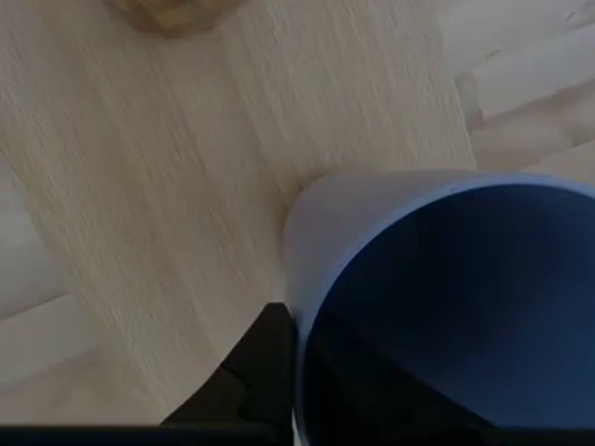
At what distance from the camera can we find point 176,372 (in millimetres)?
226

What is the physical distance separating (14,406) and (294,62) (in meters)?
0.32

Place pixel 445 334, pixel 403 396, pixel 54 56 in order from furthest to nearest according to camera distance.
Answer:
1. pixel 54 56
2. pixel 445 334
3. pixel 403 396

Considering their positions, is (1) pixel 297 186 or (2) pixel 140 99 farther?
(1) pixel 297 186

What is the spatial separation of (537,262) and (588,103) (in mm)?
373

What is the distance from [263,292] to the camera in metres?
0.23

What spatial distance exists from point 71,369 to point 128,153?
23.0 centimetres

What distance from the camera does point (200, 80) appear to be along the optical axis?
0.21 meters

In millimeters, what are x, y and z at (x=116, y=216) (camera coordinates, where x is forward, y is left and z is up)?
(205, 77, 3)

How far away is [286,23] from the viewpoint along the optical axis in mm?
215

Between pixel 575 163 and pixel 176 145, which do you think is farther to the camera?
pixel 575 163

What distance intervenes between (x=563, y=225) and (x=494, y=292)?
0.127 feet

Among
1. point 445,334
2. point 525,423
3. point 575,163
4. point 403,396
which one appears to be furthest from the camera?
point 575,163

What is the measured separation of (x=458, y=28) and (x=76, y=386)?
1.316 ft

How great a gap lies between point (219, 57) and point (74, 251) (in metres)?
0.10

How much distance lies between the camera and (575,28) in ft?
1.41

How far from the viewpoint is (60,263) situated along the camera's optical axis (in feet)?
0.66

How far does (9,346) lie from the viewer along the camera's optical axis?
33.9 cm

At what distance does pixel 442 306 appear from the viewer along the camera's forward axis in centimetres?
17.3

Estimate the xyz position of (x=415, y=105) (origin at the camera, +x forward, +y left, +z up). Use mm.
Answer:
(240, -54, 54)

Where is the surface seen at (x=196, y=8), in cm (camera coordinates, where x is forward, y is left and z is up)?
(20.1, 4.1, 8.7)

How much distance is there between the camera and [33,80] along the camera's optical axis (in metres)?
0.19

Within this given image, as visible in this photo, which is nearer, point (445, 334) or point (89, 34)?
point (445, 334)
